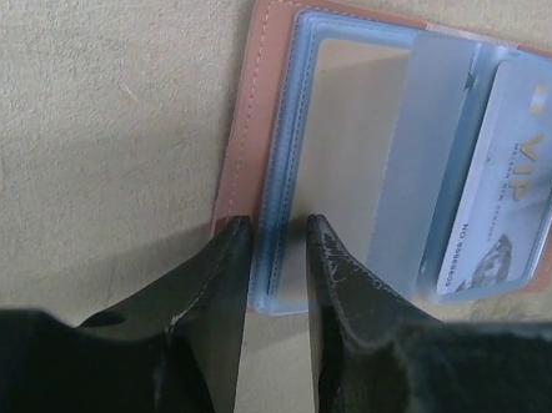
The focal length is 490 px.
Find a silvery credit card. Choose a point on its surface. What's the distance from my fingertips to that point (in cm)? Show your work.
Where the fingertips would meet: pixel (277, 225), depth ~ 14.8 cm
Silvery credit card: pixel (536, 114), depth ~ 17.5 cm
Forward = object depth - fingertip depth = 17.5 - 14.8 = 2.7 cm
Right of the fingertips ~ 9.2 cm
Down from the fingertips ~ -3.6 cm
Total distance = sqrt(forward**2 + right**2 + down**2) = sqrt(2.7**2 + 9.2**2 + (-3.6)**2) = 10.2 cm
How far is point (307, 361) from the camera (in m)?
0.185
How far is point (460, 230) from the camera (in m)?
0.174
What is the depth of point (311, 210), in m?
0.157
